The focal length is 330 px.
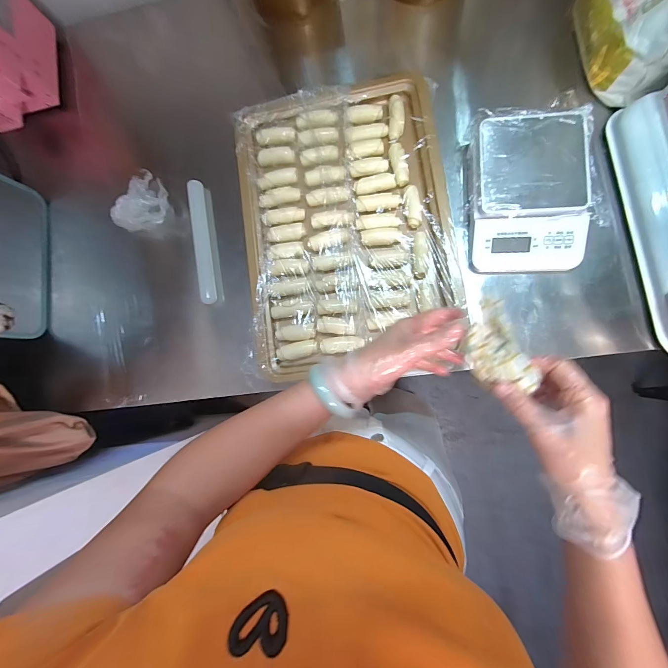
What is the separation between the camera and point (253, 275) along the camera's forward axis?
54.9cm

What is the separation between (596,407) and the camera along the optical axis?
0.267 m

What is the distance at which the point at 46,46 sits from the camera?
62.7cm

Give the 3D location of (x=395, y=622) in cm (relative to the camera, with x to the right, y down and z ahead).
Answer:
(3.3, 15.4, 17.4)

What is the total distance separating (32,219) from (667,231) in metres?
1.052

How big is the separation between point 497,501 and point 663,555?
0.491 meters

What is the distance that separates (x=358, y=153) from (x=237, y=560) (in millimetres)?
569

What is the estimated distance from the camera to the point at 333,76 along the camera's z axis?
2.266ft

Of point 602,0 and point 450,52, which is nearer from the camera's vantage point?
point 602,0

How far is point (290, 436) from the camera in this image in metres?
0.330

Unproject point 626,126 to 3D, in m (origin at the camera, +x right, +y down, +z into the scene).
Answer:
(0.442, -0.314, 0.493)

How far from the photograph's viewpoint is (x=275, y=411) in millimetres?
325

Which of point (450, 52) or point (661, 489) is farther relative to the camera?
point (661, 489)

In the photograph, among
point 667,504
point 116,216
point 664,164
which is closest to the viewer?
point 664,164

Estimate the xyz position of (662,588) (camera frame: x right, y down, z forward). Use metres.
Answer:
(1.082, 0.838, 1.073)

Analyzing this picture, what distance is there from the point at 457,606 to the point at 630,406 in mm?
1281

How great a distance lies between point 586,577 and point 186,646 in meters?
0.315

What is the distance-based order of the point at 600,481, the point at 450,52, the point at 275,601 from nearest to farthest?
the point at 275,601
the point at 600,481
the point at 450,52

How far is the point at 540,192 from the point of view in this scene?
1.565ft

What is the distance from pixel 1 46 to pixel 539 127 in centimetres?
89.2

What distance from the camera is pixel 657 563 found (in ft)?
3.556

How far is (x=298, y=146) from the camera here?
1.863 ft

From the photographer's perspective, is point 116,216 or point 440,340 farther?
point 116,216
